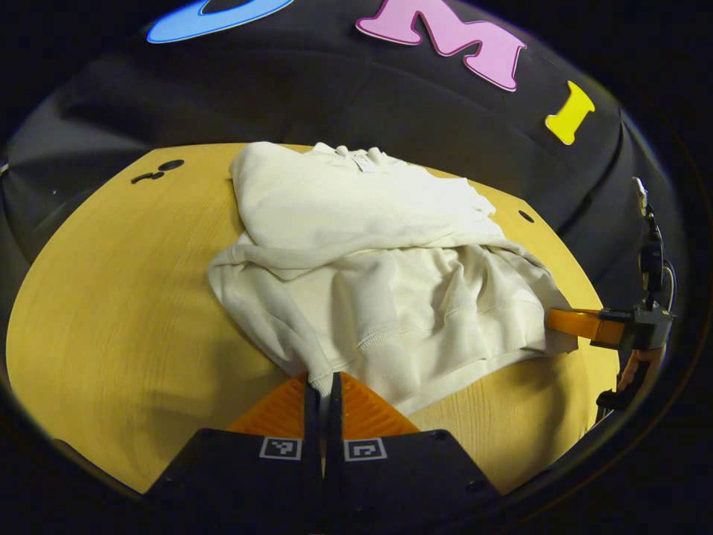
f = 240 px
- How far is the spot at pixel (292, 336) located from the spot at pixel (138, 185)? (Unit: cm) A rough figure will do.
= 40
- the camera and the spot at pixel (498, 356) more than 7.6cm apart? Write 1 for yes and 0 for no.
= 1
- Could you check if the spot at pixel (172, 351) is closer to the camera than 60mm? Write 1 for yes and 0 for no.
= 0
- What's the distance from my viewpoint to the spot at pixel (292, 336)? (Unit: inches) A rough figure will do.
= 6
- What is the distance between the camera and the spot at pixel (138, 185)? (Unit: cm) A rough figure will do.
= 25
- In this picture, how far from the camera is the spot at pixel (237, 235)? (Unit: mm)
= 228
